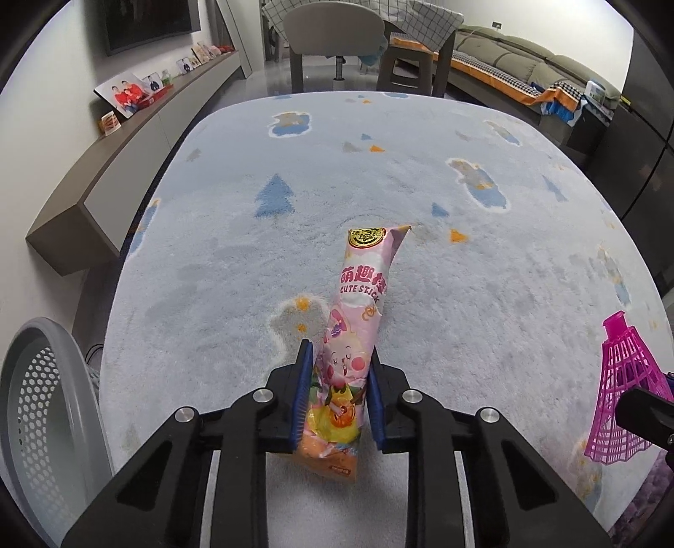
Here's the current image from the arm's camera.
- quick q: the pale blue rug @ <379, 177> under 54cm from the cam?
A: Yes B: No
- A
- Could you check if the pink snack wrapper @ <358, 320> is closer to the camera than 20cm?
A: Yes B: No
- A
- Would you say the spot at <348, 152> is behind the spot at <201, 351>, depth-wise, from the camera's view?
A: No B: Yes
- B
